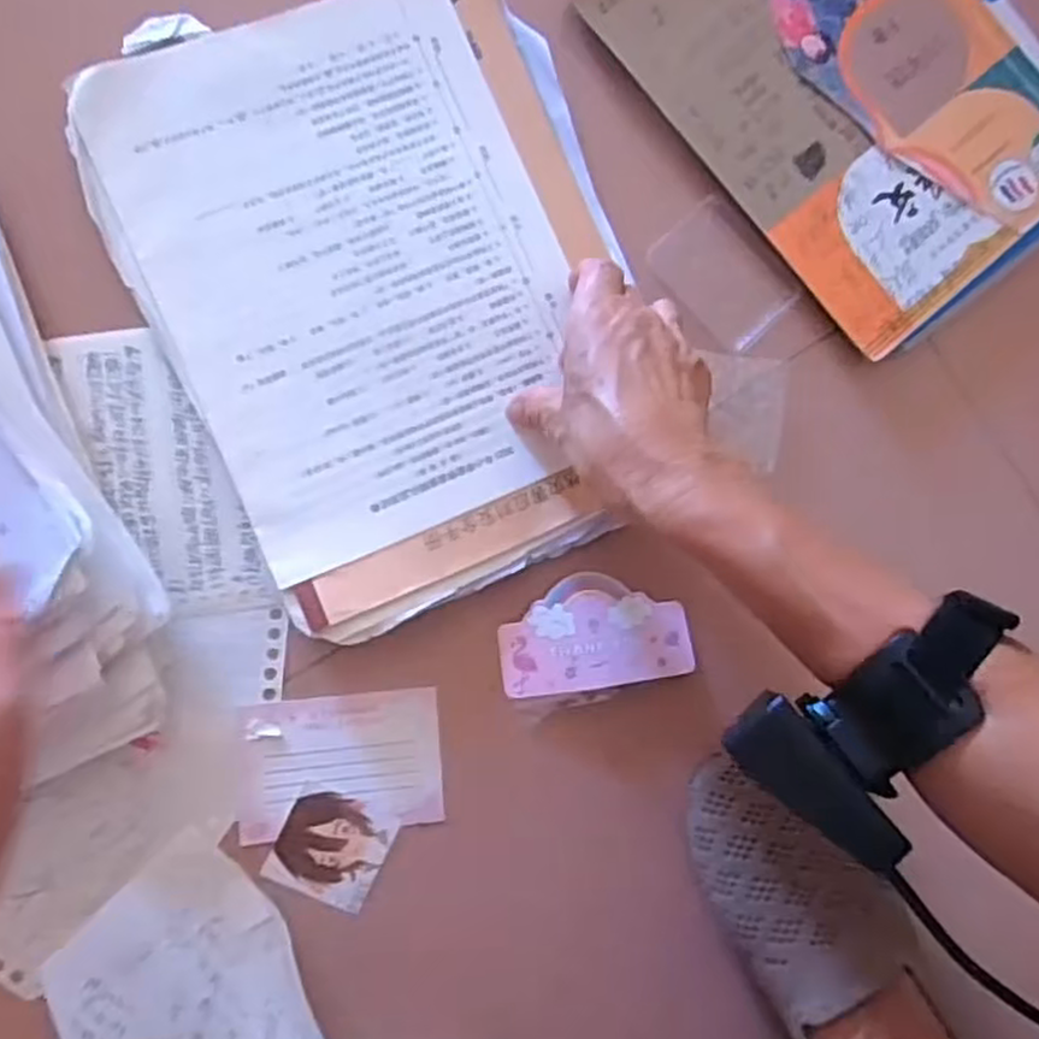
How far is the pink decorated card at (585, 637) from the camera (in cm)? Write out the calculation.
Edge pixels: (498, 653), (686, 614)
True size ≈ 9.6 cm
Apparent size = sqrt((686 - 498)^2 + (653 - 614)^2) = 192 px
Focal length ≈ 860 px
Depth = focal length * true size / apparent size = 860 * 9.6 / 192 = 43.0 cm
